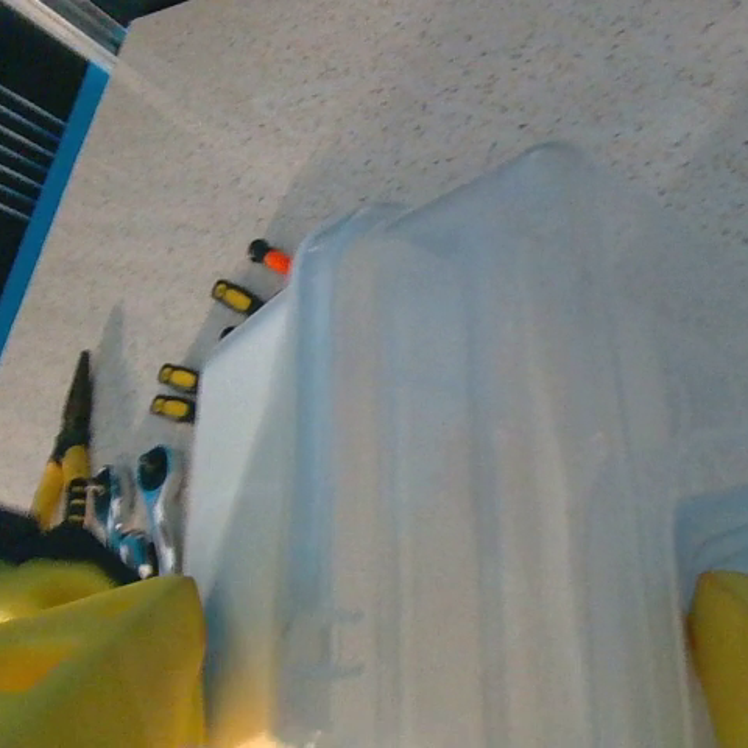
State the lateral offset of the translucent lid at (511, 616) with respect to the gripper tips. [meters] Something like 0.010 metres to the right.
